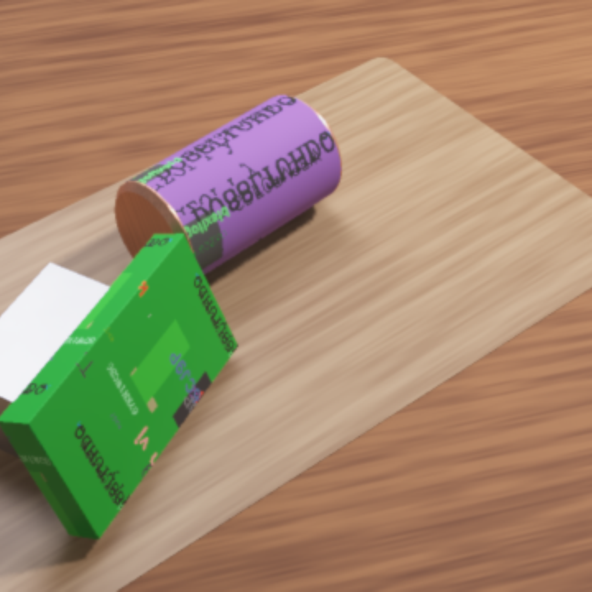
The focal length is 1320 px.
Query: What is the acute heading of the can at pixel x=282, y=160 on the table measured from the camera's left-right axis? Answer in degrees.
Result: approx. 45°
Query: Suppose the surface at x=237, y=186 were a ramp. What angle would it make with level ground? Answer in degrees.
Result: approx. 41°
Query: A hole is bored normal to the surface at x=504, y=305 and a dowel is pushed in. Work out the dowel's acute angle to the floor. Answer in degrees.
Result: approx. 90°
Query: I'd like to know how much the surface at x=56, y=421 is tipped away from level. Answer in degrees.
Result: approx. 64°
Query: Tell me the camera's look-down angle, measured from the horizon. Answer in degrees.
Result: approx. 46°
